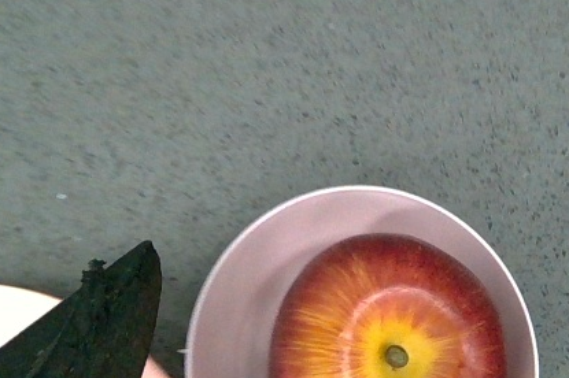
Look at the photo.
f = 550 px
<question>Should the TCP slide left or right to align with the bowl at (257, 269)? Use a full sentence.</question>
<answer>With respect to the fingers, the bowl at (257, 269) is located on the left.</answer>
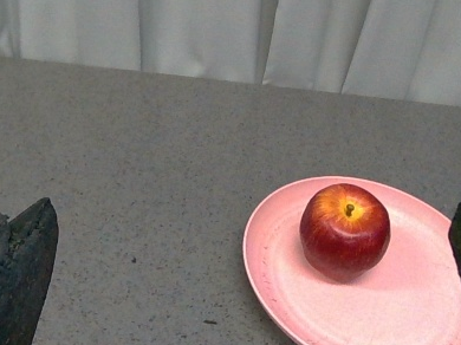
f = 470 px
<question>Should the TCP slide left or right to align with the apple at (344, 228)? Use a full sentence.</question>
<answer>With respect to the fingers, the apple at (344, 228) is located on the right.</answer>
